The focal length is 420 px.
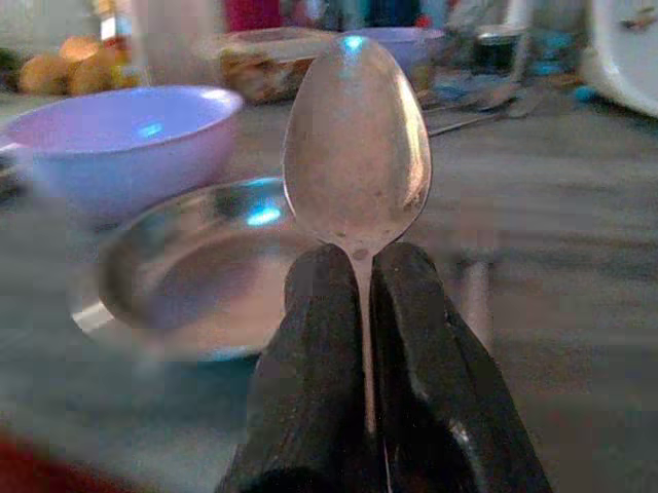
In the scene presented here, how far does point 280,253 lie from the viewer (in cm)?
23.6

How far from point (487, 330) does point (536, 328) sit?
0.022 m

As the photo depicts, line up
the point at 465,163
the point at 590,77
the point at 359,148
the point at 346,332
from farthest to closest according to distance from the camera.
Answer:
the point at 590,77 → the point at 465,163 → the point at 359,148 → the point at 346,332

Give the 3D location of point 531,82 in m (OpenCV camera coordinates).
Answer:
(0.269, -0.211, 0.551)

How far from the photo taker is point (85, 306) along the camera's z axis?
17.1cm

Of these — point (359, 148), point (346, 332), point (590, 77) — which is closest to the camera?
point (346, 332)

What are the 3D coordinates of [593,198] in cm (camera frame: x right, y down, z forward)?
(17.9, -2.9, 28.0)

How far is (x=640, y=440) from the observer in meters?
0.138

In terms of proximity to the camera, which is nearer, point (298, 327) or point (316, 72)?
point (298, 327)

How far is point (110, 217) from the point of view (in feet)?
0.815

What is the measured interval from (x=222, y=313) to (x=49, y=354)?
2.99 inches

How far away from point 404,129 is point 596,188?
239 mm

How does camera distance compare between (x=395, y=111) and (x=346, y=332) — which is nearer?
(x=346, y=332)

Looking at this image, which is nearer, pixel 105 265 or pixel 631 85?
pixel 105 265

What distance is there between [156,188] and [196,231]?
3.4 cm

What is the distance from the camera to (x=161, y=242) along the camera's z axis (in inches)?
8.90

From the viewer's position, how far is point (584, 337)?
0.578 feet

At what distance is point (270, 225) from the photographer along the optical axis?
251mm

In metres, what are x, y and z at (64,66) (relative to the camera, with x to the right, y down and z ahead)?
(-0.341, -0.226, 0.535)

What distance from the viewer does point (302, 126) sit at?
12.9 centimetres

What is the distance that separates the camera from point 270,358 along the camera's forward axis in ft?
0.208

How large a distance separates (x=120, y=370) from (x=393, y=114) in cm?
15.0

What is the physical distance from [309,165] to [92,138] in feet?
0.852
